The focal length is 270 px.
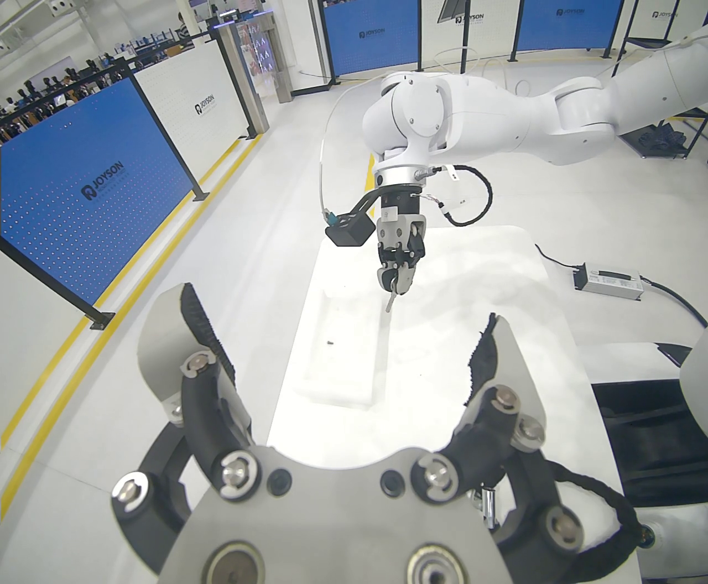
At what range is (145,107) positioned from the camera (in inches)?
77.27

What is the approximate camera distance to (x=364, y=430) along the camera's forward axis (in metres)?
0.488

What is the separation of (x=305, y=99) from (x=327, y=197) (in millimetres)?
3201

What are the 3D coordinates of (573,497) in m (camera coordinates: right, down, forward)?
(0.361, 0.308, 0.369)

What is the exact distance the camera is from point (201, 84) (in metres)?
2.572

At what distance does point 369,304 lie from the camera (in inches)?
25.75

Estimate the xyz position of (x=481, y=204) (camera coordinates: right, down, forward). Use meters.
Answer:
(0.995, -0.645, 1.810)

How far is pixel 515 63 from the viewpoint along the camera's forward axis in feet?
11.961

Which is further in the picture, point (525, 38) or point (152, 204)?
point (525, 38)

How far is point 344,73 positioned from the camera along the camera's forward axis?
4.342 m

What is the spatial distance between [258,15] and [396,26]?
2.040 metres

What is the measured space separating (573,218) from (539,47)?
417.5 cm

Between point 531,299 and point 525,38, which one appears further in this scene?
point 525,38

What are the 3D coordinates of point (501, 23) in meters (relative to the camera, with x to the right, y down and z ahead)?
(2.396, -4.022, 3.489)

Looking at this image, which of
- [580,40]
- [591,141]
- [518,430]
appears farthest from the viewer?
[580,40]

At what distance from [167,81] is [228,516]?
3.230 meters

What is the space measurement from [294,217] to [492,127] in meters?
1.881

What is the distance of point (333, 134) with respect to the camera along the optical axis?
3088mm

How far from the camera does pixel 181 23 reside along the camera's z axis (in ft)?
12.651

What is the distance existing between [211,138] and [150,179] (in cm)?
106.4

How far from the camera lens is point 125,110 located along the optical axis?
5.925ft

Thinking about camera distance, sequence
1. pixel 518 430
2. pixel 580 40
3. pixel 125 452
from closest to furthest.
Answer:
pixel 518 430 → pixel 125 452 → pixel 580 40

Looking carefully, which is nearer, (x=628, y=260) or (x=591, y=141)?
(x=591, y=141)
